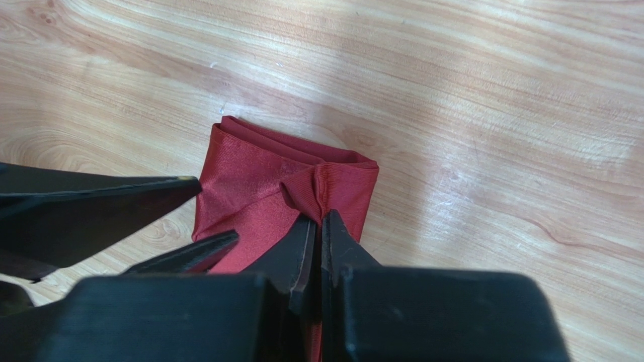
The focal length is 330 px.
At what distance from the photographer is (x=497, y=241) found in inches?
6.40

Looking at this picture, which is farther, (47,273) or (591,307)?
(591,307)

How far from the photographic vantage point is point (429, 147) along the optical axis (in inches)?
6.51

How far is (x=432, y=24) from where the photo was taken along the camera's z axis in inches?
6.19

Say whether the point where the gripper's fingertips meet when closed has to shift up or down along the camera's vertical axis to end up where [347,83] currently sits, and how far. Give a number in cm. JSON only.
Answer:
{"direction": "up", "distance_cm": 6.8}

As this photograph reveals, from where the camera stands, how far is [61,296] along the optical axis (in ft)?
0.825

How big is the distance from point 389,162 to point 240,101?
0.093 metres

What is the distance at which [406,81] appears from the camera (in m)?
0.164

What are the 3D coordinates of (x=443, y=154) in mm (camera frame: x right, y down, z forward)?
(64, -13, 164)

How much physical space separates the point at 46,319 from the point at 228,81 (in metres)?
0.143

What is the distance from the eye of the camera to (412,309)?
1.25 inches

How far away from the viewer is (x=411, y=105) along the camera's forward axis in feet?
0.541

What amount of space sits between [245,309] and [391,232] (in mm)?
151

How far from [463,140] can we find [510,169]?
0.026 meters

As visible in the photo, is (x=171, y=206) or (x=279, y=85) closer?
(x=171, y=206)

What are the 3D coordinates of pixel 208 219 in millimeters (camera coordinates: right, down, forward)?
(-67, 24, 198)

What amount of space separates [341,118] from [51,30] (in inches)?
8.32

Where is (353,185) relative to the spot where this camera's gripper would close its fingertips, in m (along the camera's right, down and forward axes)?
(0.018, -0.015, 0.008)

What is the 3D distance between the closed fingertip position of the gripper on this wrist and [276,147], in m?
0.053

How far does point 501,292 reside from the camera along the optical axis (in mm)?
32

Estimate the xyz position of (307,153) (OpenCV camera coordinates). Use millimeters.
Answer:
(-6, -15, 180)

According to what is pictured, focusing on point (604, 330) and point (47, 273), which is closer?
point (47, 273)

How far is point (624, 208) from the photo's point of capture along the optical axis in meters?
0.146

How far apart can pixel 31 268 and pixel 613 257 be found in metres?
0.251

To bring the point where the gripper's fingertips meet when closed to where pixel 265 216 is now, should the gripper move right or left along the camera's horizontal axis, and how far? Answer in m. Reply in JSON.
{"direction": "left", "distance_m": 0.030}
